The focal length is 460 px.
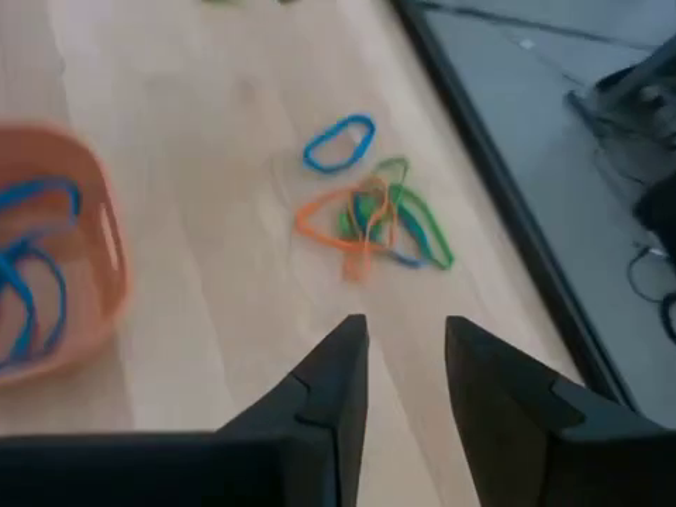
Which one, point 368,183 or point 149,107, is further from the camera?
point 368,183

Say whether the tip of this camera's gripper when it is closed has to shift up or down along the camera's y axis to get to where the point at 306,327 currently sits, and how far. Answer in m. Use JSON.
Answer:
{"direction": "down", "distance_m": 0.025}

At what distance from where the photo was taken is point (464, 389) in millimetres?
88

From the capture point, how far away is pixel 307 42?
15.17 inches

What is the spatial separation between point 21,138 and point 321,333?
0.585 feet

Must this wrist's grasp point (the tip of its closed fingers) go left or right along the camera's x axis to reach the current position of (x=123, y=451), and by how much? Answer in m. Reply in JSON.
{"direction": "left", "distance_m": 0.033}

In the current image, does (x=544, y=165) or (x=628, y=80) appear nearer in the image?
(x=544, y=165)

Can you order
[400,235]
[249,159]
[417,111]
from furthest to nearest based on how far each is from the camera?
[417,111] > [400,235] > [249,159]

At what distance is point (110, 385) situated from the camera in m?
0.221

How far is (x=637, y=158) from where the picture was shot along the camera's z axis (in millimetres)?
2421

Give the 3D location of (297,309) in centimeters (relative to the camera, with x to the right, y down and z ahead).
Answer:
(-2.4, 3.3, 27.6)

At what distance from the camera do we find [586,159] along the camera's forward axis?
2222mm

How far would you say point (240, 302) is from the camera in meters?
0.263

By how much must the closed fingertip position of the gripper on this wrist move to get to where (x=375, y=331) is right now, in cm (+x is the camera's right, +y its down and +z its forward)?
(0.8, 3.0, 18.1)

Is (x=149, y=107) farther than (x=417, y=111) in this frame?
No

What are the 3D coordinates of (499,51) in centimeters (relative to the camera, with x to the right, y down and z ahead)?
(85.1, -106.4, 236.0)

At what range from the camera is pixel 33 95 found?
270 mm

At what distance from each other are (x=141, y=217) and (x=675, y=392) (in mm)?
2117

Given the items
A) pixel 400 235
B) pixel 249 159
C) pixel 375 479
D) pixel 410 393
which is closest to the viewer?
pixel 375 479

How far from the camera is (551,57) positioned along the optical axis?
8.427 ft

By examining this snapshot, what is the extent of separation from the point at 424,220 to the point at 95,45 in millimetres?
251

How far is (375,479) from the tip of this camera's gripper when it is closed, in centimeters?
17.5

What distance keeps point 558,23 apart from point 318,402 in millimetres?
3357

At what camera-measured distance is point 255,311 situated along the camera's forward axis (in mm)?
265

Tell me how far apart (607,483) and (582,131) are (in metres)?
2.683

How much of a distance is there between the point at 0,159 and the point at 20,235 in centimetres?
3.6

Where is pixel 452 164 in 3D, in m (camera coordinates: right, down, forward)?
(0.100, -0.077, 0.391)
